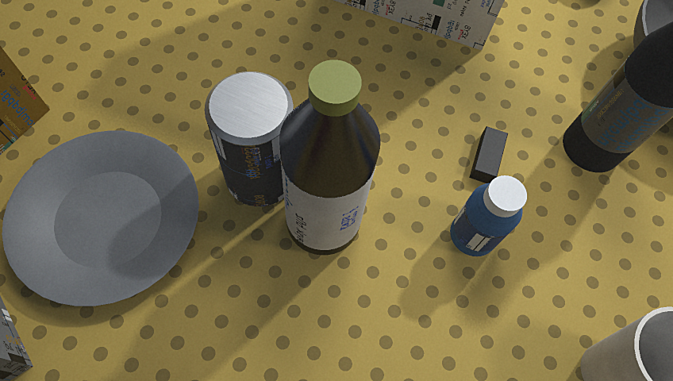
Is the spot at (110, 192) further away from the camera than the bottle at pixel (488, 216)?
Yes
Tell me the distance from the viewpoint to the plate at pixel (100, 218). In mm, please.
About 474 mm from the camera.
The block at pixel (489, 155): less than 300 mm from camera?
No
